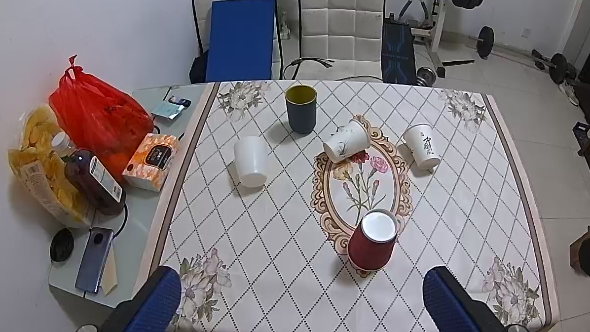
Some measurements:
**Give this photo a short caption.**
Cups on a patterned tablecloth

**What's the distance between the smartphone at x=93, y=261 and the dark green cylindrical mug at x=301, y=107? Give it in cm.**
59.8

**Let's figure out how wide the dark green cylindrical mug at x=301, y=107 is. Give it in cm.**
6.9

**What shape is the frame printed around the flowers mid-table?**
Oval

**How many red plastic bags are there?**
One

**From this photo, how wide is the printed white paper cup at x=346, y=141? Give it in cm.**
6.6

